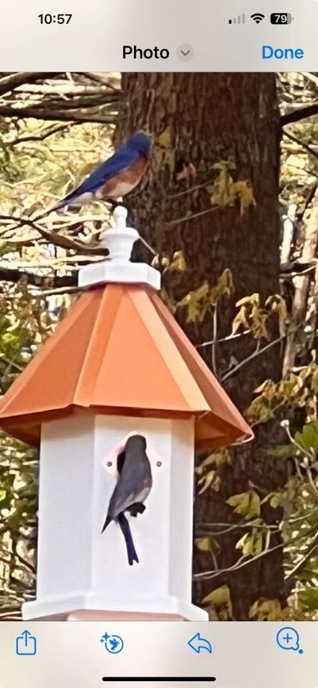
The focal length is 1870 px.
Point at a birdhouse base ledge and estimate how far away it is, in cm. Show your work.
Position in the image: (112, 609)
Opposite edges: (22, 607), (206, 612)
Apparent span = sqrt((206 - 22)^2 + (612 - 607)^2) = 184 px
Real span: about 21.5 cm
Depth = focal length * real span / apparent span = 1870 * 21.5 / 184 = 218.5 cm
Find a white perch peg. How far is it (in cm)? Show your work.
Position in the image: (119, 258)
Opposite edges: (117, 282), (123, 206)
Apparent span = sqrt((123 - 117)^2 + (282 - 206)^2) = 76 px
Real span: about 9.2 cm
Depth = focal length * real span / apparent span = 1870 * 9.2 / 76 = 226.4 cm
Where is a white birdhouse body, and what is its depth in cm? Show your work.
Position in the image: (83, 516)
Opposite edges: (111, 612), (114, 417)
Apparent span = sqrt((114 - 111)^2 + (612 - 417)^2) = 195 px
Real span: about 22.8 cm
Depth = focal length * real span / apparent span = 1870 * 22.8 / 195 = 218.6 cm
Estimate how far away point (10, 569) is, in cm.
223.8
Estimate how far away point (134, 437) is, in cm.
218.2
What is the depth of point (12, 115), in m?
2.319
